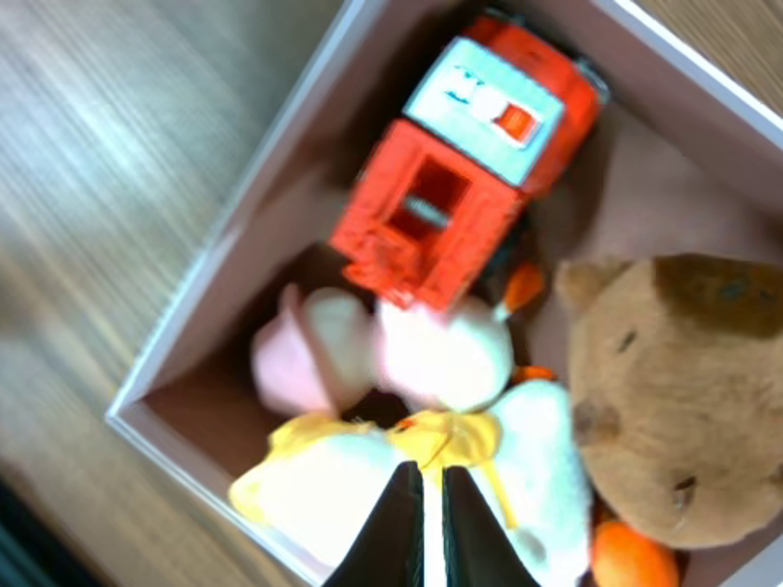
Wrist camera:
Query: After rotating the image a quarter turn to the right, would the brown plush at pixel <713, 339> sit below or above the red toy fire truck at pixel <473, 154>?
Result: below
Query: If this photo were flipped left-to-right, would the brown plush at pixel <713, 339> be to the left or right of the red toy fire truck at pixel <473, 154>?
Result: left
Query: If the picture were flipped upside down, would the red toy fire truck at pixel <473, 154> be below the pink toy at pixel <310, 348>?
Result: yes
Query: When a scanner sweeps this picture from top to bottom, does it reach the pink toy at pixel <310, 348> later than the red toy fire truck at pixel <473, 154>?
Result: yes
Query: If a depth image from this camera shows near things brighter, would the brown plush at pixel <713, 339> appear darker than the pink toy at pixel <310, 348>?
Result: no
